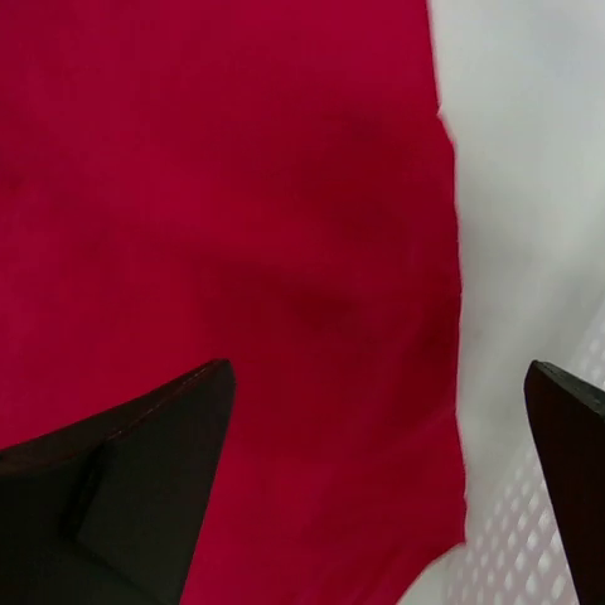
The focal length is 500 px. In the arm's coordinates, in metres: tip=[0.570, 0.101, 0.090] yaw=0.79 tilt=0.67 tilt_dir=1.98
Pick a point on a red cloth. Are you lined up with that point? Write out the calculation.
Red cloth: pixel (214, 177)
Going straight down, the gripper lands at: (330, 306)
Offset right in the image ~ -0.045 m
Offset up in the image ~ 0.058 m
Image right, in the arm's axes = (cos(yaw), sin(yaw)) = (cos(0.79), sin(0.79)) = (0.704, 0.710)
Image up, in the arm's axes = (-sin(yaw), cos(yaw)) = (-0.710, 0.704)
Move = offset right * image right + offset up * image up = -0.045 * (0.704, 0.710) + 0.058 * (-0.710, 0.704) = (-0.073, 0.009) m
New position = tip + move = (0.570, 0.101) + (-0.073, 0.009) = (0.497, 0.110) m
Length of the move = sqrt((-0.073)**2 + 0.009**2) = 0.074 m
Lined up (within 0.02 m)? 0.074 >= 0.02, so no
